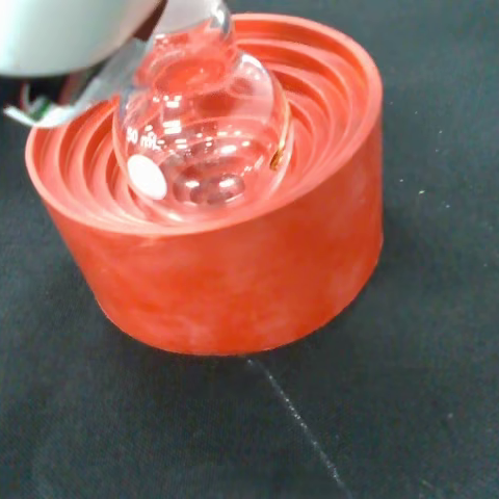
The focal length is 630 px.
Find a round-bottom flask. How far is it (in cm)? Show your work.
Position in the image: (204, 130)
Edges: (118, 163), (275, 79)
Apparent size = sqrt((275 - 118)^2 + (163 - 79)^2) = 178 px
Physical size: about 4.6 cm
Distance = focal length * physical size / apparent size = 630 * 4.6 / 178 = 16.3 cm
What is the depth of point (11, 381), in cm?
17.7
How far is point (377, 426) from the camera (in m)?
0.149
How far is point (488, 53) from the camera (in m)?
0.243
